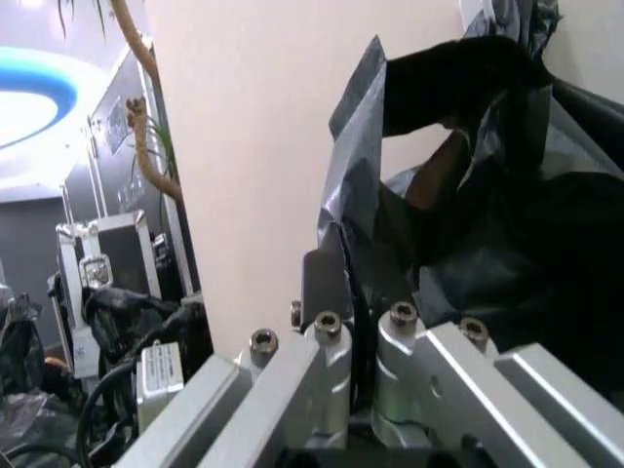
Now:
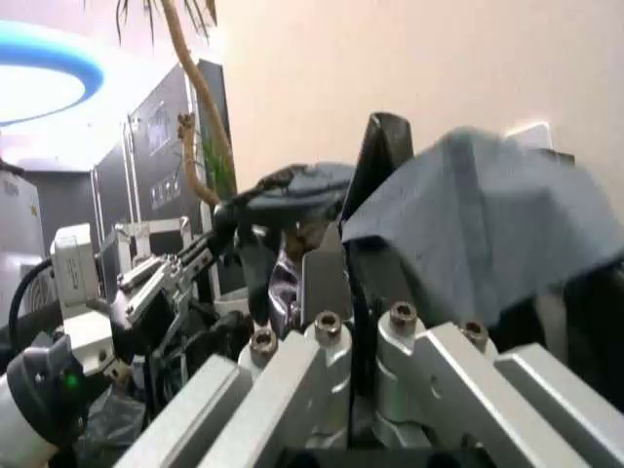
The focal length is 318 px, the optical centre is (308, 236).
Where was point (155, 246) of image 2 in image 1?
[106, 245]
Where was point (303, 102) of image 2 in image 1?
[229, 32]
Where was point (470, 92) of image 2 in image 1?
out of view
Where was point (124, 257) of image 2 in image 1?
[69, 261]
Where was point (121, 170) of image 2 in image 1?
[88, 179]
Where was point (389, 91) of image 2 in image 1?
out of view
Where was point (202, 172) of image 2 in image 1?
[159, 161]
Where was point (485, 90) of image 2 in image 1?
out of view
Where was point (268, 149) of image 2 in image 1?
[200, 102]
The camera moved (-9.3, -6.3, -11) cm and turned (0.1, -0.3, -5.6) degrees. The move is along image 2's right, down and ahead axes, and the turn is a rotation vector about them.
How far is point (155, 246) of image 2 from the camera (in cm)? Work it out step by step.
Same point in image 1: (106, 245)
Lens distortion: small
Without the rotation = (106, 245) rotated by (-0.1, 0.3, 5.6) degrees = (108, 226)
Shift in x = 108 - 155 = -47 px
Pixels from centre = 108 - 308 = -200 px
Depth = (focal length * move right - pixels from centre * move ahead) / shift = (318 * (-9.3) - (-200) * (-11)) / (-47) = (-2957.4 - 2200) / (-47) = -5157.4 / (-47) = 109.7 cm
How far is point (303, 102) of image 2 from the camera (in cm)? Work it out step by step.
Same point in image 1: (229, 32)
Lens distortion: small, but non-square pixels can throw off triangulation
Depth: about 63.4 cm
